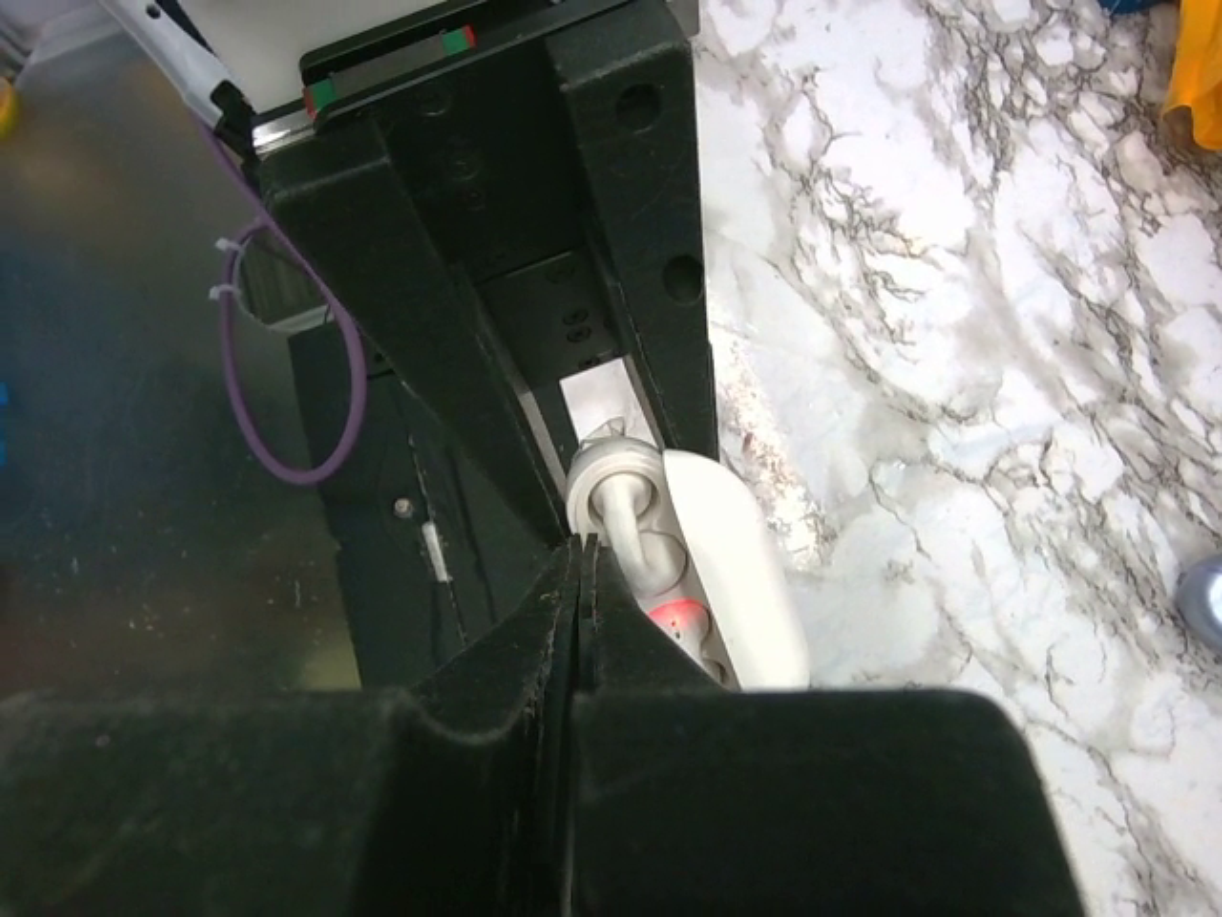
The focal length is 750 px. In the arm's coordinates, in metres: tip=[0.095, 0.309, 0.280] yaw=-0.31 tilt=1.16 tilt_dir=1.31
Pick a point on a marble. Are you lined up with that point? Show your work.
Marble: at (965, 276)
Going straight down, the gripper lands at: (661, 638)
Gap right in the image ≈ 0.182 m
Gap up in the image ≈ 0.201 m
Image right, in the arm's axes = (cos(yaw), sin(yaw)) = (cos(-0.31), sin(-0.31)) = (0.952, -0.305)
Image up, in the arm's axes = (-sin(yaw), cos(yaw)) = (0.305, 0.952)
Move = gap right × image right + gap up × image up = 0.182 × (0.952, -0.305) + 0.201 × (0.305, 0.952) = (0.235, 0.136) m
New position = tip + move = (0.095, 0.309) + (0.235, 0.136) = (0.330, 0.445) m
Distance to move = √(0.235² + 0.136²) = 0.272 m
Lined up (within 0.02 m)? 0.272 ≥ 0.02, so no
